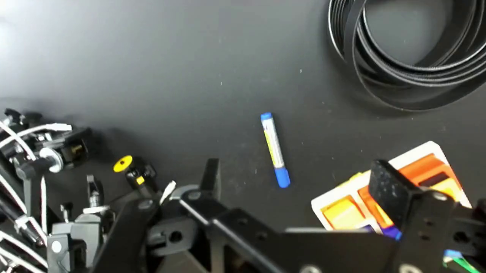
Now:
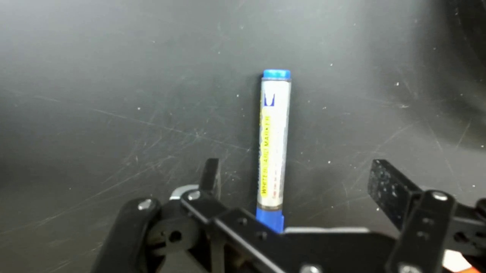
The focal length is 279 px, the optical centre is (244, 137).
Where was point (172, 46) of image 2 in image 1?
[221, 111]
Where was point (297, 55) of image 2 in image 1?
[271, 101]
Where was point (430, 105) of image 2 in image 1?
[340, 103]
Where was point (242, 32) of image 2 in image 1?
[246, 98]
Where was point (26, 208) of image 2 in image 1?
[186, 184]
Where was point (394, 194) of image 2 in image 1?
on the gripper
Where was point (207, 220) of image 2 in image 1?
on the gripper
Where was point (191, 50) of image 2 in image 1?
[228, 111]
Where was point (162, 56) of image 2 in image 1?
[218, 116]
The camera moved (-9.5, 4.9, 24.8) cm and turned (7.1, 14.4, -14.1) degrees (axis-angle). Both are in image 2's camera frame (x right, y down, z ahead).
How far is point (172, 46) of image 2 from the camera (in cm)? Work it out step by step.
Match in image 1: (221, 111)
Lens distortion: small
Without the rotation = (221, 111) rotated by (-7.1, -14.4, 14.1) degrees = (152, 131)
Shift in y = 131 − 46 = 85 px
Pixels from centre = 131 − 137 = -6 px
Depth = (focal length × move down − pixels from centre × move ahead) ÷ shift = (279 × 4.9 − (-6) × 24.8) ÷ 85 = (1367.1 − (-148.8)) ÷ 85 = 1515.9 ÷ 85 = 17.8 cm
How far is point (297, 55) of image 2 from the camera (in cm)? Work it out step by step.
Match in image 1: (271, 101)
Lens distortion: small
Without the rotation = (271, 101) rotated by (-7.1, -14.4, 14.1) degrees = (205, 135)
Shift in x = 205 − 297 = -92 px
Pixels from centre = 205 − 244 = -39 px
Depth = (focal length × move right − pixels from centre × move ahead) ÷ shift = (279 × (-9.5) − (-39) × 24.8) ÷ (-92) = (-2650.5 − (-967.2)) ÷ (-92) = -1683.3 ÷ (-92) = 18.3 cm
